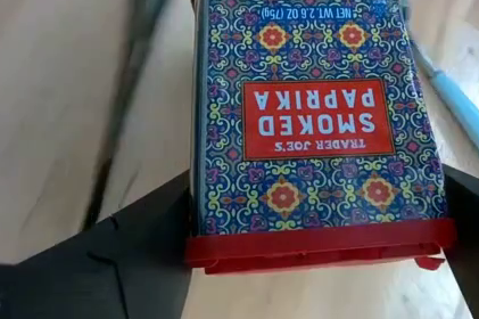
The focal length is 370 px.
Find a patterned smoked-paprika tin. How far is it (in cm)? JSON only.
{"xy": [318, 189], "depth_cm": 8.5}
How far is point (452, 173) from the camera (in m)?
0.102
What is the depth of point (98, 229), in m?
0.069
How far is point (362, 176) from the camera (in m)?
0.088
